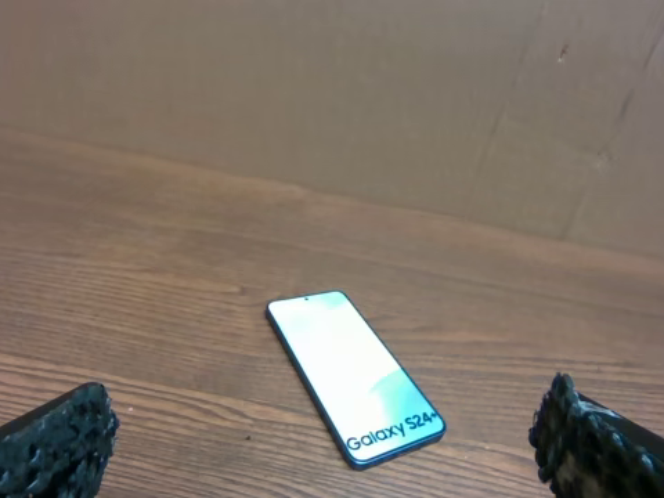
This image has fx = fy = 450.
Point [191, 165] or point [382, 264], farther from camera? Point [191, 165].
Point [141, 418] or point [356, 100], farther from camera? Point [356, 100].
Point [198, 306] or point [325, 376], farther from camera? Point [198, 306].
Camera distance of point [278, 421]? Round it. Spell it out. Twenty-nine centimetres.
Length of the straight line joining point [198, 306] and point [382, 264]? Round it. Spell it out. Twenty centimetres.
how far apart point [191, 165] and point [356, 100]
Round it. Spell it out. Twenty-four centimetres.
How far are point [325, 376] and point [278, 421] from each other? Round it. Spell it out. Five centimetres.
